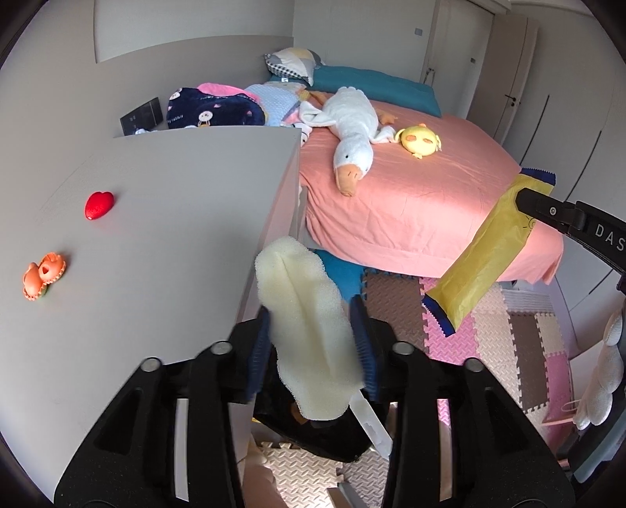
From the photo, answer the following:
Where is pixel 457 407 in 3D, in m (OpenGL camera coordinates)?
(0.047, -0.052, -0.056)

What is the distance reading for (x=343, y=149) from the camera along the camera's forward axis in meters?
0.780

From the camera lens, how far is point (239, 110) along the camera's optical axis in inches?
21.42

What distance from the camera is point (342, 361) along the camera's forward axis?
0.324 feet

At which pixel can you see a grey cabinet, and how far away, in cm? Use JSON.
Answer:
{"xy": [176, 235], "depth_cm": 21.7}

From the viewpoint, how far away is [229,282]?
190 mm

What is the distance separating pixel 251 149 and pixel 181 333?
0.281 metres

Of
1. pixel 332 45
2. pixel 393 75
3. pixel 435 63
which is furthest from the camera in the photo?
pixel 435 63

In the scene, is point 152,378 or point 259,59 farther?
point 259,59

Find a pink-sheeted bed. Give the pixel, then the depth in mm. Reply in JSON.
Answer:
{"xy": [430, 203], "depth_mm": 818}

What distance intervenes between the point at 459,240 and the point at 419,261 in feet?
0.684

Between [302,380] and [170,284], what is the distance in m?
0.148

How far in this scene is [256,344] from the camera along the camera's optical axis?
0.083m

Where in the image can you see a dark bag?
(313, 434)

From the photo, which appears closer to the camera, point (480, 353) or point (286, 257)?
point (286, 257)

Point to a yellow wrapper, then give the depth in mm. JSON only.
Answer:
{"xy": [489, 254], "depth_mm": 132}

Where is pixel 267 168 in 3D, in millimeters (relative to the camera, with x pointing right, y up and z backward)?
(-61, 107, -303)

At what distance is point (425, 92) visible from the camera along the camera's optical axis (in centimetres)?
154.9

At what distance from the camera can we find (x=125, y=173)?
29.3 cm

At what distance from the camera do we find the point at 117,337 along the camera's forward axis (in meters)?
0.140

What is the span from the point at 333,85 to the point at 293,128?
60.26 inches

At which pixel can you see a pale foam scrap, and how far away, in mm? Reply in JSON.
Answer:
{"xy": [309, 332], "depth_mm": 105}
